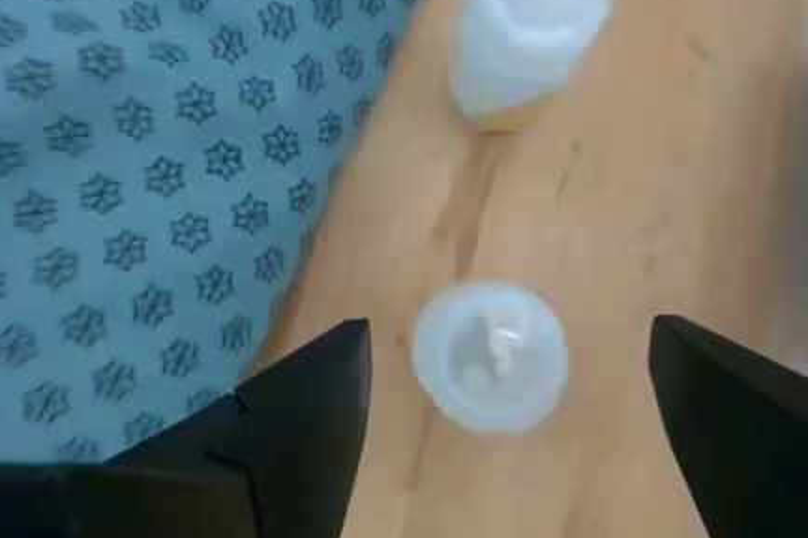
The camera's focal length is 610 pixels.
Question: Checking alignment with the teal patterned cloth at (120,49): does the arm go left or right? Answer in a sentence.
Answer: Relative to my fingers, the teal patterned cloth is on my left.

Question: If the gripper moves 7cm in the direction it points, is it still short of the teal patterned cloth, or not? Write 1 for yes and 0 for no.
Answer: 0

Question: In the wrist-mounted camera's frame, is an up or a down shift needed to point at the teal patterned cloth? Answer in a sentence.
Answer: Seen from the hand camera, aiming at the teal patterned cloth calls for a shift up.

